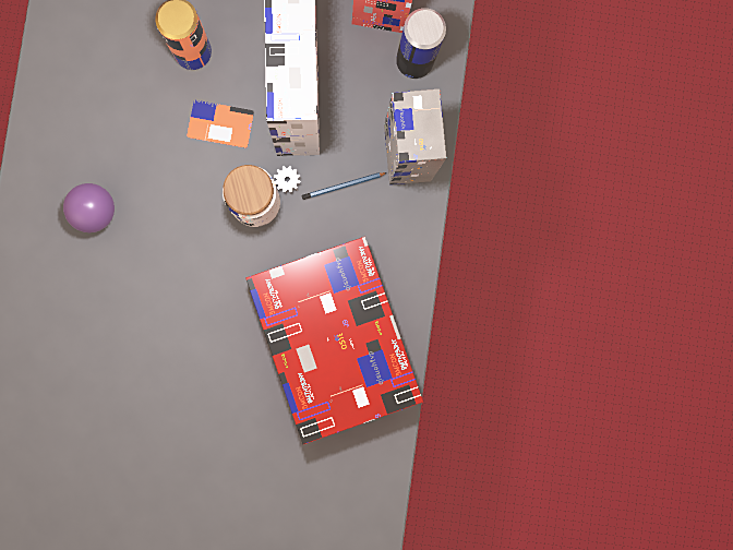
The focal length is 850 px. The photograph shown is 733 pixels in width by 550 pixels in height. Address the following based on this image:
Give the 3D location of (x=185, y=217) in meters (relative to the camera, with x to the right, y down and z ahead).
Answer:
(-0.251, -0.080, 1.174)

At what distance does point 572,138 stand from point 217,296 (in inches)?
51.13

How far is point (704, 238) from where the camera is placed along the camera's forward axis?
7.134 feet

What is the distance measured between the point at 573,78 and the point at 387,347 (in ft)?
4.333

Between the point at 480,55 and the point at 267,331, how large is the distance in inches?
51.57

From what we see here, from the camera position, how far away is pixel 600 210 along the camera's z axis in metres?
2.168

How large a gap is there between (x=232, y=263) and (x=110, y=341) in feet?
0.651

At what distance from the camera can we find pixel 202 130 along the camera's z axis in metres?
1.182

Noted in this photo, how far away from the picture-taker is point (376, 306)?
3.684ft

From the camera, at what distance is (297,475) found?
115.8 centimetres

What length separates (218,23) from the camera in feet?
3.916

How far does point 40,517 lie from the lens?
3.739ft

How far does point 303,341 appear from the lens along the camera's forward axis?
111.6 cm

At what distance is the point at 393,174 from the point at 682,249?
130.2 centimetres

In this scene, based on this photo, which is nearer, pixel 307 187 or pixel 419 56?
pixel 419 56

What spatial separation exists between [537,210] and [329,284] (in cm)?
115.7

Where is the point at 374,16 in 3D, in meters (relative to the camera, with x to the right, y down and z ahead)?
(0.011, -0.352, 1.159)

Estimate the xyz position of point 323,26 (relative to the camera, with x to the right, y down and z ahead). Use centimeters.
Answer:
(-6.1, -35.1, 120.0)

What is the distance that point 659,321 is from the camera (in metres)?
2.156
